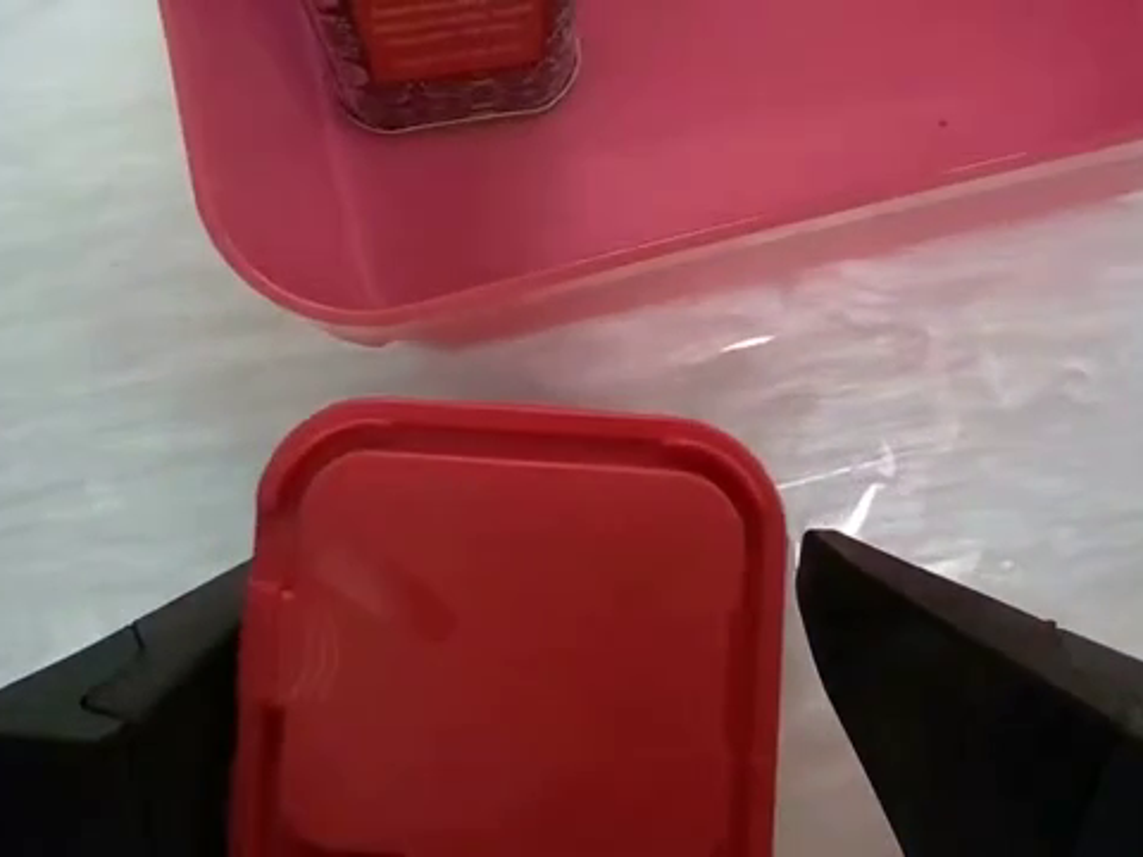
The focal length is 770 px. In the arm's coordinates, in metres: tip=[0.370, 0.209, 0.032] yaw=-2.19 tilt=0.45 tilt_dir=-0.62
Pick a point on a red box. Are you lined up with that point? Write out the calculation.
Red box: at (513, 632)
Spot straight below the gripper: (576, 569)
Offset right in the image: about -0.009 m
Offset up in the image: about -0.003 m
Image right, in the arm's axes = (cos(yaw), sin(yaw)) = (cos(-2.19), sin(-2.19)) = (-0.580, -0.814)
Image up, in the arm's axes = (-sin(yaw), cos(yaw)) = (0.814, -0.580)
Move = offset right * image right + offset up * image up = -0.009 * (-0.580, -0.814) + (-0.003) * (0.814, -0.580) = (0.003, 0.009) m
New position = tip + move = (0.370, 0.209) + (0.003, 0.009) = (0.373, 0.218) m
Length of the move = sqrt(0.003^2 + 0.009^2) = 0.009 m
Lined up (within 0.02 m)? 0.009 < 0.02, so yes
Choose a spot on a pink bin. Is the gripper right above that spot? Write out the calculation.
Pink bin: at (739, 165)
Spot straight below the gripper: (576, 569)
Offset right in the image: about 0.036 m
Offset up in the image: about 0.076 m
Image right, in the arm's axes = (cos(yaw), sin(yaw)) = (cos(-2.19), sin(-2.19)) = (-0.580, -0.814)
Image up, in the arm's axes = (-sin(yaw), cos(yaw)) = (0.814, -0.580)
Move = offset right * image right + offset up * image up = 0.036 * (-0.580, -0.814) + 0.076 * (0.814, -0.580) = (0.041, -0.073) m
New position = tip + move = (0.370, 0.209) + (0.041, -0.073) = (0.411, 0.136) m
Length of the move = sqrt(0.041^2 + (-0.073)^2) = 0.084 m
Lined up (within 0.02 m)? 0.084 >= 0.02, so no
